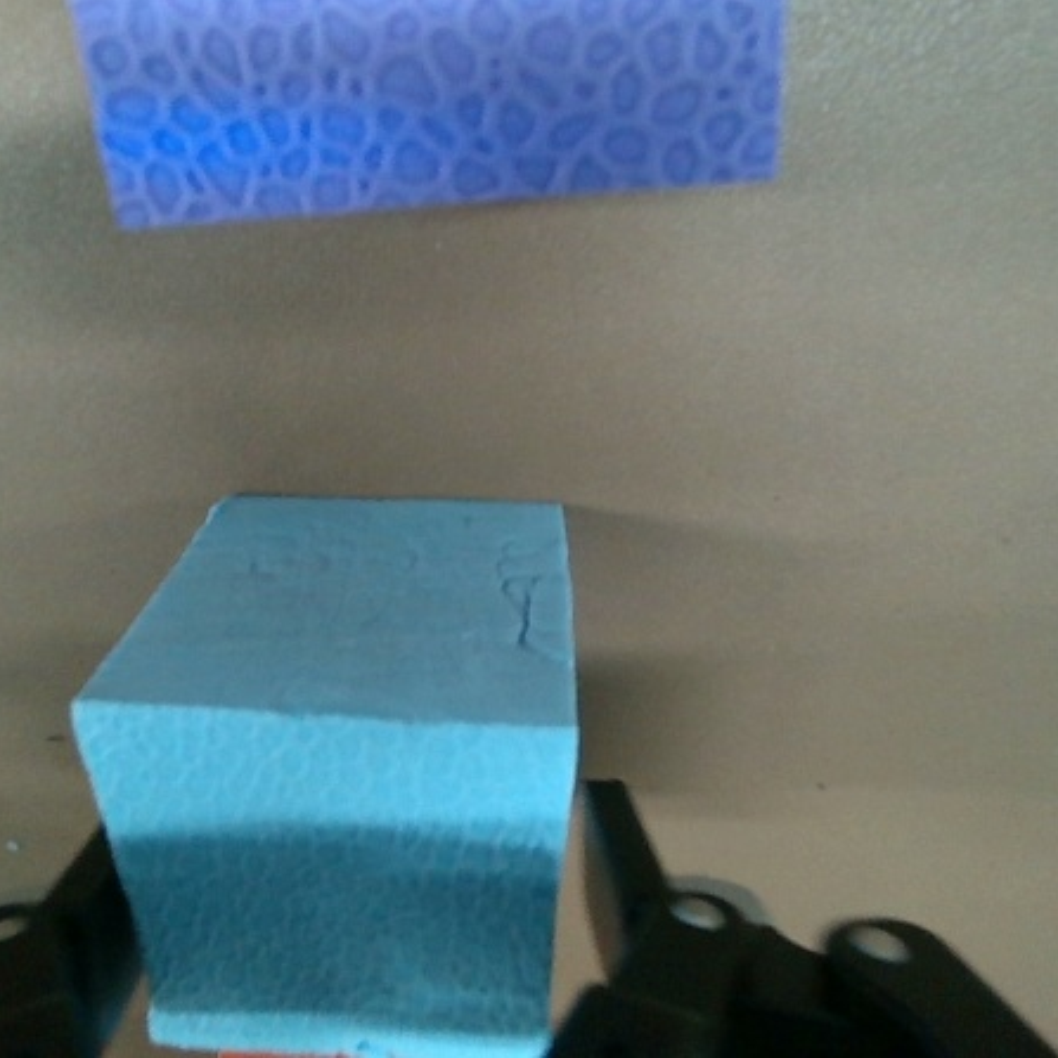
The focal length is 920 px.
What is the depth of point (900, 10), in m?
0.119
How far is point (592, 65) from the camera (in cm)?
7.8
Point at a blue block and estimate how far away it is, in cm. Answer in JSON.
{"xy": [325, 732], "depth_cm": 10.5}
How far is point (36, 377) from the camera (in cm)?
15.3
